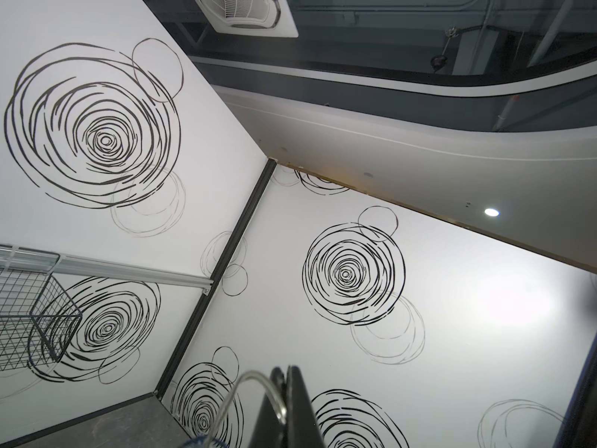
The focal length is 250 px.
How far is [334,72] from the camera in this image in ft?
6.482

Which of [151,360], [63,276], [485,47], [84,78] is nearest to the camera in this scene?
[84,78]

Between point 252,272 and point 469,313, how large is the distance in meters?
0.682

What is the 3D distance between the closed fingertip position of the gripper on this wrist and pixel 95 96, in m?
0.622

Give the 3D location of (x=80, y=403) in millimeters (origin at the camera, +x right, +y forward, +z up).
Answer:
(-620, 666, -475)

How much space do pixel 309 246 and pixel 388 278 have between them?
0.274 m

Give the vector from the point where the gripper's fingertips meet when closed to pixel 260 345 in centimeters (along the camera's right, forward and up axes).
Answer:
(-12.8, 76.1, -34.2)

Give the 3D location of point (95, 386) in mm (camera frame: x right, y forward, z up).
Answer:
(-596, 695, -448)

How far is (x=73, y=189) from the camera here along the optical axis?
1.634 feet

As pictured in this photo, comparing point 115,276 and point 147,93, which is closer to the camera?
point 147,93

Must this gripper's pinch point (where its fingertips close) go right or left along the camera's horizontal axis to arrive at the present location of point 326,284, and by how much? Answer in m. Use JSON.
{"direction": "right", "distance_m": 0.095}

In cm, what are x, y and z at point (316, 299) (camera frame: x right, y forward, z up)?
(5.6, 83.4, -23.5)

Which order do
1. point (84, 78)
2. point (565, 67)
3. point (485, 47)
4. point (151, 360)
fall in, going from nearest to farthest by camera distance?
point (84, 78)
point (151, 360)
point (565, 67)
point (485, 47)

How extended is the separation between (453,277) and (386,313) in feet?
0.675

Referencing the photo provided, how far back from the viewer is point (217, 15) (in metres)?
2.065

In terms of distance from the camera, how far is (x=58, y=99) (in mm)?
432

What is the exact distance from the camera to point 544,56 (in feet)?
4.768

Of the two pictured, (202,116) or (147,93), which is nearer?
(147,93)

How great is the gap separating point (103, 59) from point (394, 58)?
7.524ft

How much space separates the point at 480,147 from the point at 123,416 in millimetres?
2553

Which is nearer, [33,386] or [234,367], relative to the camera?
[33,386]

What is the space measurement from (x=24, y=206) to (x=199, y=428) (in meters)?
0.827

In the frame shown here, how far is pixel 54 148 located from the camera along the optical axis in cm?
45.1

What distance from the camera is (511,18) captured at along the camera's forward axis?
1.551 meters

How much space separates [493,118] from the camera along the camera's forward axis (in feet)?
6.482

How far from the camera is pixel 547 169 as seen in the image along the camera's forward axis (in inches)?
75.34

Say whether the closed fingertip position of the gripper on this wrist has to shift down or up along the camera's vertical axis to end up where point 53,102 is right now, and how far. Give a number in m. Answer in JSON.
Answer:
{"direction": "up", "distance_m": 0.256}
